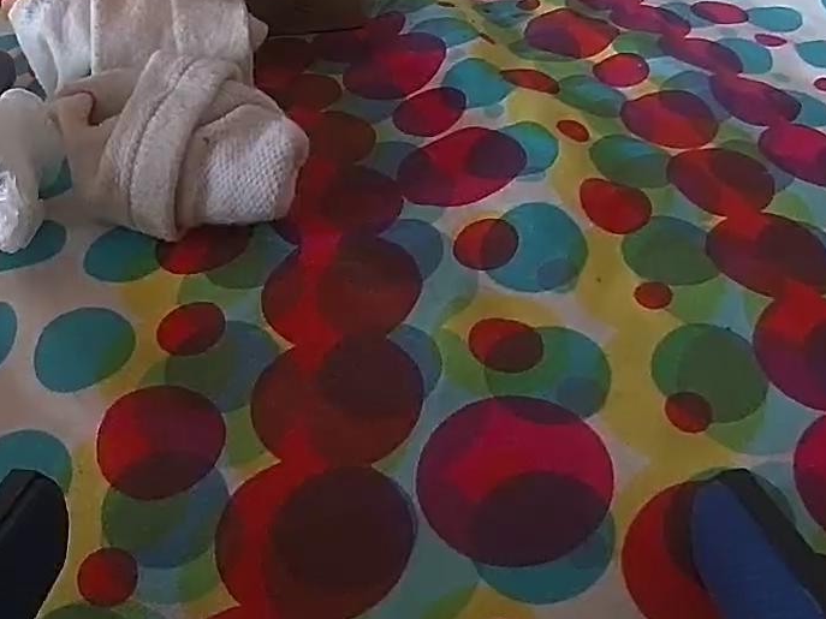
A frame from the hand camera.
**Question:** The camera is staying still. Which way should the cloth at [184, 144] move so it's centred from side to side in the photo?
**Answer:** right

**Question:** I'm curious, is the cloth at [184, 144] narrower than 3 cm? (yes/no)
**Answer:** no

